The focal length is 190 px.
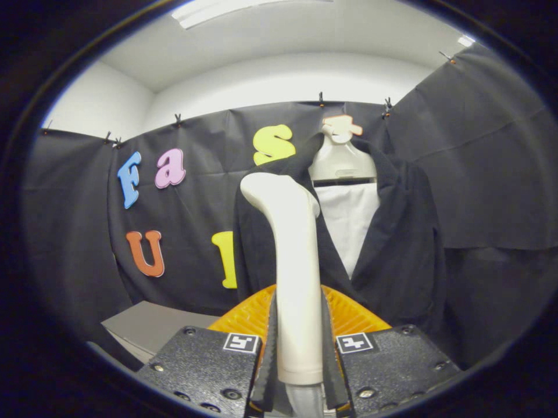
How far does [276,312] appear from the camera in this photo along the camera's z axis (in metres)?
0.097

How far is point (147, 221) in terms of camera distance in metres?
0.367

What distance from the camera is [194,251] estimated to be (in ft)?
1.139

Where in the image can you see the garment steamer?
(292,273)

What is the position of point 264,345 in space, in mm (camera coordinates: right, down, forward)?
(-9, 71, 62)

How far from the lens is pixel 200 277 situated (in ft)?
1.148

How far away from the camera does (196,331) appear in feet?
0.202

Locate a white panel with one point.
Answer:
(349, 223)

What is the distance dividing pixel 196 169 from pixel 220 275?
10.01 inches

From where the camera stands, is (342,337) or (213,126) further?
(213,126)

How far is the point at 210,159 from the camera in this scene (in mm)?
370

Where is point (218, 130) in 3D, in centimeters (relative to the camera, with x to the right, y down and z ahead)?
(-14.9, -21.3, 39.3)

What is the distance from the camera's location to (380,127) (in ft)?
1.164

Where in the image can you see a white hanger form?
(342, 159)

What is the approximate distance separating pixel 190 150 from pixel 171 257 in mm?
281

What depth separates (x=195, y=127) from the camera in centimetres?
40.4

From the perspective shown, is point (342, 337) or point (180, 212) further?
point (180, 212)

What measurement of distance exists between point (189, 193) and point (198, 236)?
10.1 centimetres

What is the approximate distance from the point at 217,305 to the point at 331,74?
95.7 centimetres

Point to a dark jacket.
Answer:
(401, 243)
